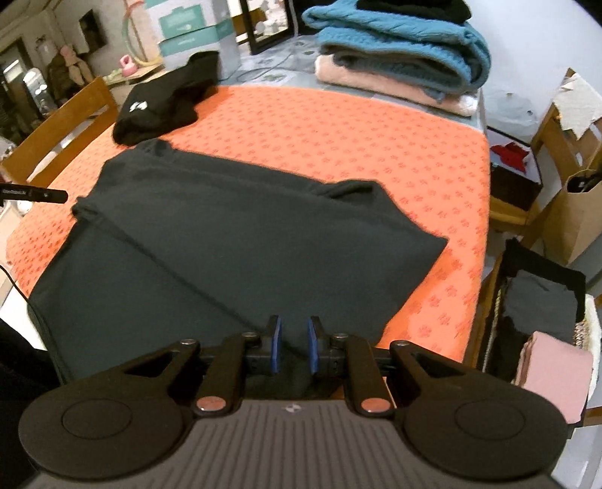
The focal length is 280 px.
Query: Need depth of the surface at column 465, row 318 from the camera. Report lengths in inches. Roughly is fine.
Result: 8 inches
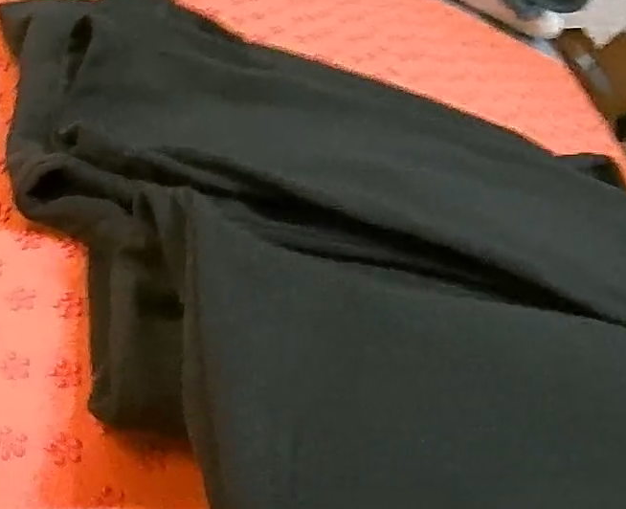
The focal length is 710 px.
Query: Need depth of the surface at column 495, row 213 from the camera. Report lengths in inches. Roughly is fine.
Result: 15 inches
